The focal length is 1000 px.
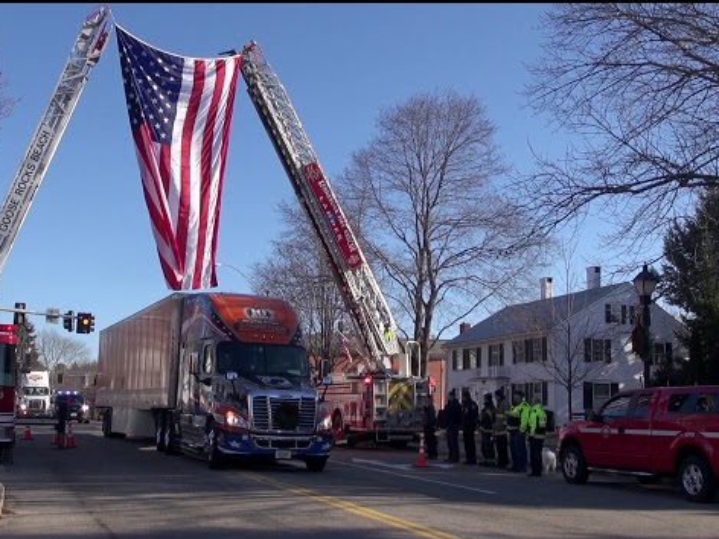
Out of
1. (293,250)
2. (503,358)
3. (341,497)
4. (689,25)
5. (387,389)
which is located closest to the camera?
(341,497)

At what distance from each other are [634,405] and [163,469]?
9.60 meters

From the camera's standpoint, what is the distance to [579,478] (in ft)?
63.8

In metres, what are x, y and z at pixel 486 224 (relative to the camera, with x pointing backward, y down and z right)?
(-38.94, -1.74, 4.93)

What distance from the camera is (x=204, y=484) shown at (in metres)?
17.6

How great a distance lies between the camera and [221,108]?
29.4 meters

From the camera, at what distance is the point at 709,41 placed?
19.7m

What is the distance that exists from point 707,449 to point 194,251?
16.7 meters

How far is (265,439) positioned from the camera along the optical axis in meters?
20.0

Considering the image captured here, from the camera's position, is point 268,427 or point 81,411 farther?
point 81,411

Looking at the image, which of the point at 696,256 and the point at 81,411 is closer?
the point at 696,256

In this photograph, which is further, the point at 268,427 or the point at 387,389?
the point at 387,389

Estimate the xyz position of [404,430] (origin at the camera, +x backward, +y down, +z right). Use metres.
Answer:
(-30.28, 4.85, 1.36)

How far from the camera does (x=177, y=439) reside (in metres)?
24.4

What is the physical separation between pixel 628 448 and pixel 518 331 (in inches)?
1384

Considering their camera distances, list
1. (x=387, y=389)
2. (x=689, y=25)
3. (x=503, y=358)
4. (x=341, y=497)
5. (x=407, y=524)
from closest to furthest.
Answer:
1. (x=407, y=524)
2. (x=341, y=497)
3. (x=689, y=25)
4. (x=387, y=389)
5. (x=503, y=358)

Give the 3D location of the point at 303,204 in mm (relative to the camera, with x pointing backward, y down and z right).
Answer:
(-30633, -1974, -1697)

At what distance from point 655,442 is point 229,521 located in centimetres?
823

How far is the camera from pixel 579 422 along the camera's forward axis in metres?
19.6

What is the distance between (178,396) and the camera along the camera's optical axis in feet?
79.4

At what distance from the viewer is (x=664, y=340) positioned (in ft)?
182

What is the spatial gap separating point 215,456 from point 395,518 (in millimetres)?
8337

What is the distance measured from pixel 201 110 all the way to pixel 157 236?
396 centimetres
